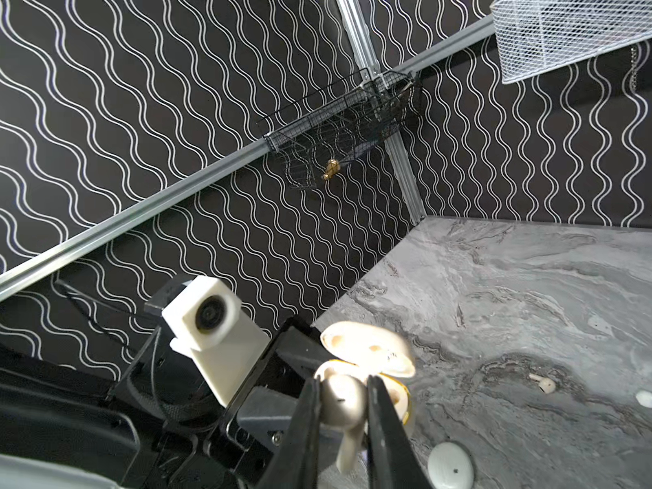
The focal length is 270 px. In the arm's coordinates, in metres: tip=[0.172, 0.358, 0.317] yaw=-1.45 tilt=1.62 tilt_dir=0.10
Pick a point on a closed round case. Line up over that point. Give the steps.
Closed round case: pixel (450, 465)
Where the gripper would land: (340, 393)
Error right in the picture ≈ 0.007 m
Error up in the picture ≈ 0.118 m (measured in the arm's xy plane; from this camera angle, the point appears below the landing spot)
Picture right, in the arm's axes = (cos(yaw), sin(yaw)) = (cos(-1.45), sin(-1.45)) = (0.121, -0.993)
Picture up, in the arm's axes = (-sin(yaw), cos(yaw)) = (0.993, 0.121)
Move = error right · picture right + error up · picture up = 0.007 · (0.121, -0.993) + 0.118 · (0.993, 0.121) = (0.118, 0.007) m
Target = tip + move = (0.172, 0.358) + (0.118, 0.007) = (0.290, 0.365) m
Length of the move = √(0.118² + 0.007²) = 0.118 m
Lined up before moving (within 0.02 m)? 0.118 ≥ 0.02, so no
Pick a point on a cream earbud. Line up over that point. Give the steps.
Cream earbud: pixel (344, 406)
Where the gripper would land: (340, 393)
Error right in the picture ≈ 0.003 m
Error up in the picture ≈ -0.006 m
Picture right, in the arm's axes = (cos(yaw), sin(yaw)) = (cos(-1.45), sin(-1.45)) = (0.121, -0.993)
Picture up, in the arm's axes = (-sin(yaw), cos(yaw)) = (0.993, 0.121)
Move = error right · picture right + error up · picture up = 0.003 · (0.121, -0.993) + (-0.006) · (0.993, 0.121) = (-0.006, -0.004) m
Target = tip + move = (0.172, 0.358) + (-0.006, -0.004) = (0.166, 0.354) m
Length of the move = √((-0.006)² + (-0.004)²) = 0.007 m
Lined up before moving (within 0.02 m)? 0.007 < 0.02, so yes
